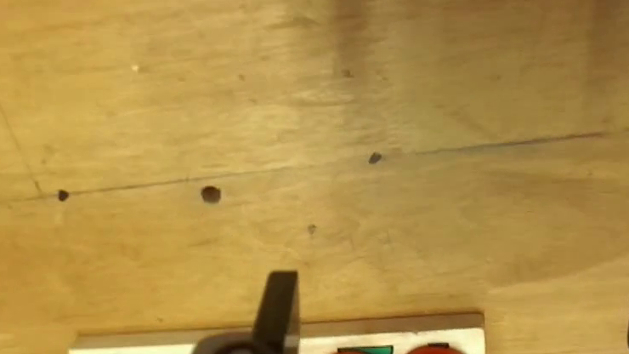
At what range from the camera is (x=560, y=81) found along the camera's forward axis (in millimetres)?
248

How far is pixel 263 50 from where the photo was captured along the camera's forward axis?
0.256 m

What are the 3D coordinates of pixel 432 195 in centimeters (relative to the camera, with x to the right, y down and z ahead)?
(5.3, 0.8, 27.9)

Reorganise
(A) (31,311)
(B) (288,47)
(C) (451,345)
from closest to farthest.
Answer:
1. (B) (288,47)
2. (C) (451,345)
3. (A) (31,311)

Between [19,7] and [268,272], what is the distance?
15.6 centimetres

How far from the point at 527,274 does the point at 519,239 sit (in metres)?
0.021

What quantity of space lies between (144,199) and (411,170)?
0.124 metres

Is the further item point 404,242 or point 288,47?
point 404,242

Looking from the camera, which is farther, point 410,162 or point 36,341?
point 36,341

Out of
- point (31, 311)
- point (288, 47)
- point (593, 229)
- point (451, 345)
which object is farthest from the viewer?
point (31, 311)

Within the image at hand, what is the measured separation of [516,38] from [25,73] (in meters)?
0.202

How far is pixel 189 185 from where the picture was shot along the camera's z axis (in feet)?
0.948

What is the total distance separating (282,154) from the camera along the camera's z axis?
0.277 meters

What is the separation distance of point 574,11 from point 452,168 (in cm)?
7.9

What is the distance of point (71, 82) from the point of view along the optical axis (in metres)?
0.271

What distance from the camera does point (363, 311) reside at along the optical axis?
31.4 cm

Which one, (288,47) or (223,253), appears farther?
(223,253)

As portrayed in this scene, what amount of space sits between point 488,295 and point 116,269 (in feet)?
0.611

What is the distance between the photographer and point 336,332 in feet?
1.026

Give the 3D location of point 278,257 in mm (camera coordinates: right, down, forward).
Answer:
(-17, 39, 304)

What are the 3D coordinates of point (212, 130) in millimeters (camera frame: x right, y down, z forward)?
(-44, -20, 275)

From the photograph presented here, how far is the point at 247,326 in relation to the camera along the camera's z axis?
32.7cm

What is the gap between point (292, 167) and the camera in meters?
0.279
